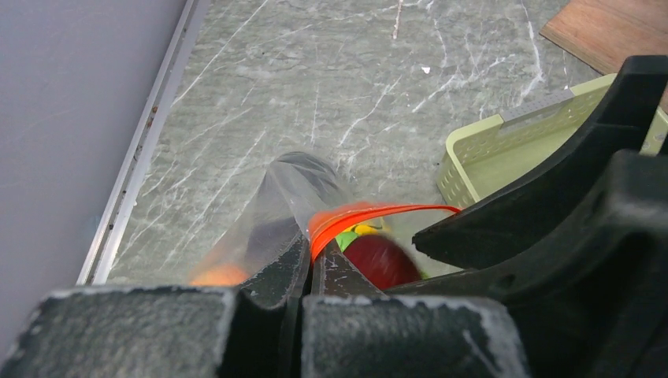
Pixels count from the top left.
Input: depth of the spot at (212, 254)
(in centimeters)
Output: 36.7 cm
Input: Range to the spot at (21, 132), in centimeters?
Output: 31.7 cm
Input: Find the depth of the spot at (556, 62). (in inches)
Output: 17.5 in
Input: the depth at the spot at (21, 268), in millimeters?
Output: 334 mm
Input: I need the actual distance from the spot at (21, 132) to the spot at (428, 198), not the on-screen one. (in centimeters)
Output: 41.2 cm
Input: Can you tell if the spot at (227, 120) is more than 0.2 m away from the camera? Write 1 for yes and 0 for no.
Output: 1
